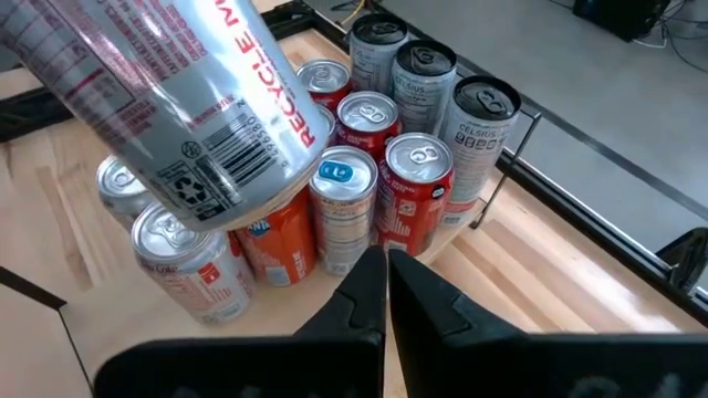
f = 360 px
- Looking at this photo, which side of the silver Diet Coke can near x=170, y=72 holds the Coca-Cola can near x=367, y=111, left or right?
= right
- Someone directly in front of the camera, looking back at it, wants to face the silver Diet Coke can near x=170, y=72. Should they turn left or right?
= right
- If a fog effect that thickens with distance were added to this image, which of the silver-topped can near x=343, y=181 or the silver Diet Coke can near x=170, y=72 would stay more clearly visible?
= the silver Diet Coke can
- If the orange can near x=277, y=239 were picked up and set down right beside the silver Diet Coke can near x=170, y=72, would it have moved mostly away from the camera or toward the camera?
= toward the camera
